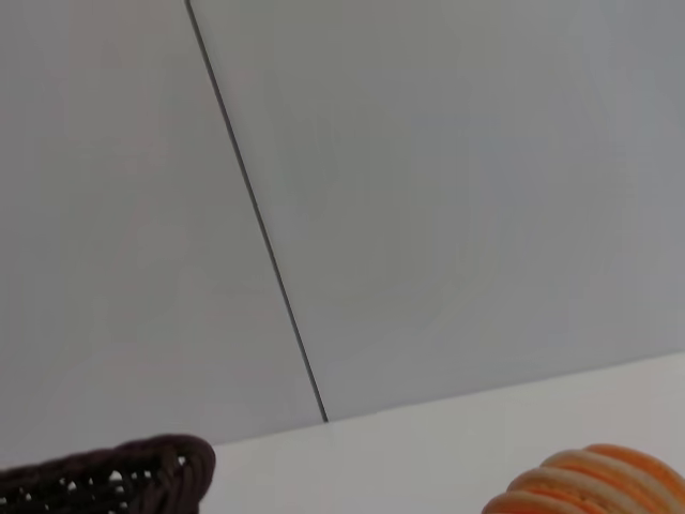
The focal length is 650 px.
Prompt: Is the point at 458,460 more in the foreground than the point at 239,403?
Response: Yes.

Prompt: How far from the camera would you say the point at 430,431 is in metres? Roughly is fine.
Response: 0.52 m.

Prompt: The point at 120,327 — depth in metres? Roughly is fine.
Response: 0.56 m.

